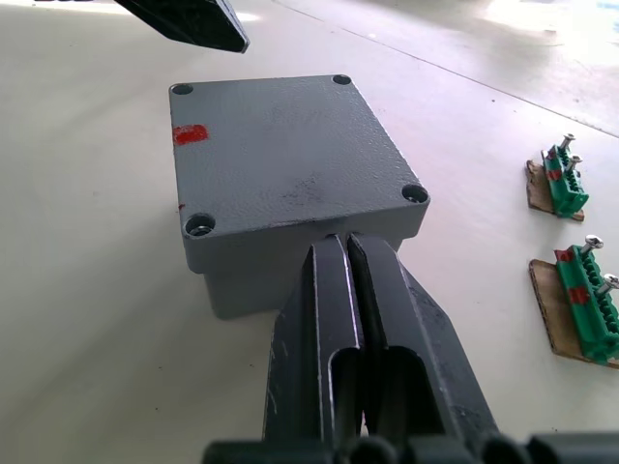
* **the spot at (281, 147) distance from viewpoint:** 12.5 centimetres.
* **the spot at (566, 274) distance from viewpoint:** 15.9 centimetres.
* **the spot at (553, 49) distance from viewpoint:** 34.1 centimetres.
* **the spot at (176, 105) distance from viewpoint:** 13.8 centimetres.
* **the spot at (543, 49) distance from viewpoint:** 33.9 centimetres.
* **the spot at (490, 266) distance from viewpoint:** 16.8 centimetres.
